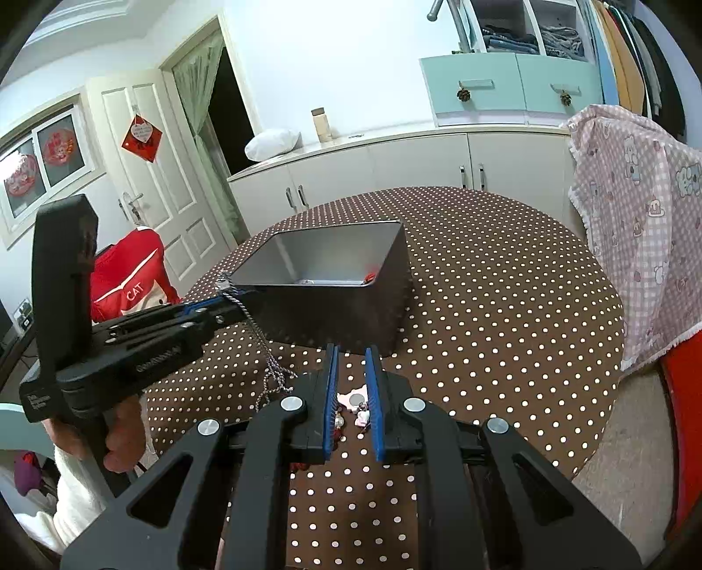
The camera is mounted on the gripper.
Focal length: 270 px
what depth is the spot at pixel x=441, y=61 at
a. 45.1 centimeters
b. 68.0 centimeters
b.
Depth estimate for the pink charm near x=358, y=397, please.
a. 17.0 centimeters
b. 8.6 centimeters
a.
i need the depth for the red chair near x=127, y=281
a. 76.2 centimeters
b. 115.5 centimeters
a.
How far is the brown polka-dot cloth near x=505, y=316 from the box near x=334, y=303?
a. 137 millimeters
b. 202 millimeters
a.
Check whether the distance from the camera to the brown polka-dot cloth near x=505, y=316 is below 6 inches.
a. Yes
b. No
b.
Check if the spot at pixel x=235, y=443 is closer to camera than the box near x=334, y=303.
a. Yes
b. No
a.
